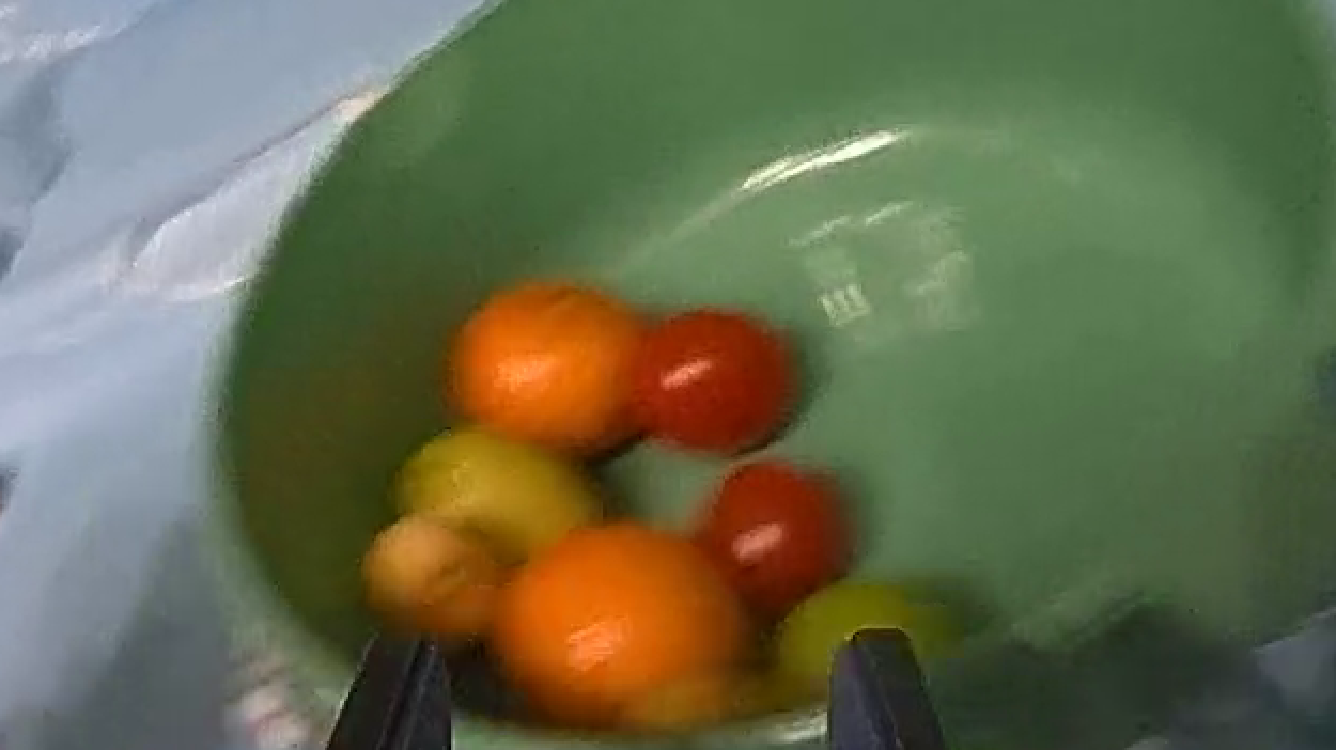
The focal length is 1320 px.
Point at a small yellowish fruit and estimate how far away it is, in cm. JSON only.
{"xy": [437, 573], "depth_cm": 22.3}
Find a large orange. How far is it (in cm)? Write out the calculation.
Location: (620, 625)
Endpoints: (498, 602), (748, 652)
Span in pixels = sqrt((748 - 498)^2 + (652 - 602)^2) = 255 px
Real span: about 4.3 cm
Depth = focal length * real span / span in pixels = 1320 * 4.3 / 255 = 22.3 cm
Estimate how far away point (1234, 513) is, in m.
0.14
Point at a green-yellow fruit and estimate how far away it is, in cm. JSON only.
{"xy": [505, 486], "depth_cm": 24.9}
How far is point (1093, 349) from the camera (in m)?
0.25
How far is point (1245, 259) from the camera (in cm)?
23.3
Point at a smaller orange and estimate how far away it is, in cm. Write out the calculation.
Location: (546, 364)
Endpoints: (452, 342), (631, 386)
Span in pixels = sqrt((631 - 452)^2 + (386 - 342)^2) = 184 px
Real span: about 4.0 cm
Depth = focal length * real span / span in pixels = 1320 * 4.0 / 184 = 28.7 cm
